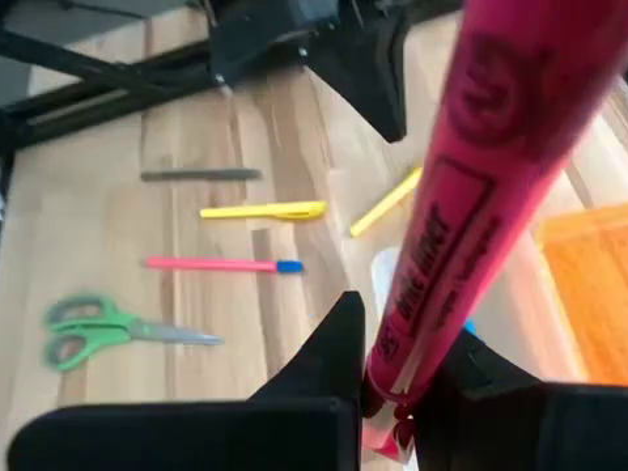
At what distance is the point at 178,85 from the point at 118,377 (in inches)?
13.69

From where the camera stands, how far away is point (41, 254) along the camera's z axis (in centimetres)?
49.5

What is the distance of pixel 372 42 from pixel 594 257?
0.26m

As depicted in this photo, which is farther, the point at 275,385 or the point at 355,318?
the point at 355,318

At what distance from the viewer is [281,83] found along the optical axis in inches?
20.42

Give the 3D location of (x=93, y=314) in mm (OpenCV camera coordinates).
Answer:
(-224, 81, 441)

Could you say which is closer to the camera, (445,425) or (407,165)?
(445,425)

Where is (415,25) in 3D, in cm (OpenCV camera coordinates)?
(12.4, -25.5, 50.5)

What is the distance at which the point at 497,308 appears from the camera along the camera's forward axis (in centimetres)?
34.5

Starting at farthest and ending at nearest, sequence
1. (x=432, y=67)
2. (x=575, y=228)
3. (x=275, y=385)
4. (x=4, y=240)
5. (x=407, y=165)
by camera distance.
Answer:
(x=4, y=240), (x=432, y=67), (x=407, y=165), (x=575, y=228), (x=275, y=385)

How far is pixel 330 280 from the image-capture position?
395 millimetres

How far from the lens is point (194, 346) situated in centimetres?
40.1

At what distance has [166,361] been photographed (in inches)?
15.84

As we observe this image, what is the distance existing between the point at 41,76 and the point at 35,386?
0.43m

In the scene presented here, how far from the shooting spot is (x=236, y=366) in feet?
1.26

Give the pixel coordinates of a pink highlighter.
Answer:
(486,196)

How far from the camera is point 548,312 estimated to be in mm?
327

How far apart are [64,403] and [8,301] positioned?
0.15 metres
